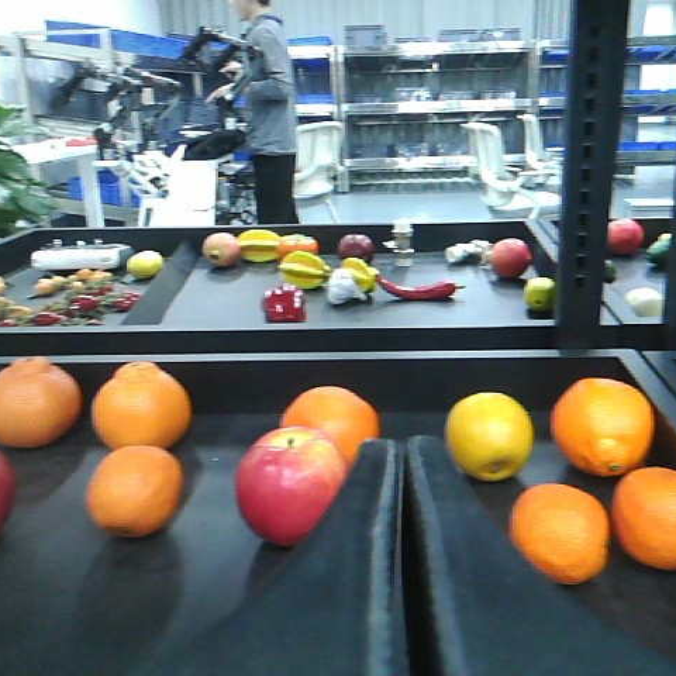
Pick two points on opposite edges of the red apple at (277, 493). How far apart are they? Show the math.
Actual size ≈ 9.1 cm
Edge pixels: (252, 529), (321, 433)
Size in pixels = √((321 - 252)² + (529 - 433)²) = 118 px
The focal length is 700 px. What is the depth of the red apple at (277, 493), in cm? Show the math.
Depth = focal length × actual size / size in pixels = 700 × 9.1 / 118 = 54.0 cm
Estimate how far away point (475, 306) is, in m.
1.164
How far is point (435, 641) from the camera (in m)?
0.062
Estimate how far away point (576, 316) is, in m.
0.806
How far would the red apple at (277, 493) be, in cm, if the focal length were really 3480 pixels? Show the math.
Depth = focal length × actual size / size in pixels = 3480 × 9.1 / 118 = 268.4 cm
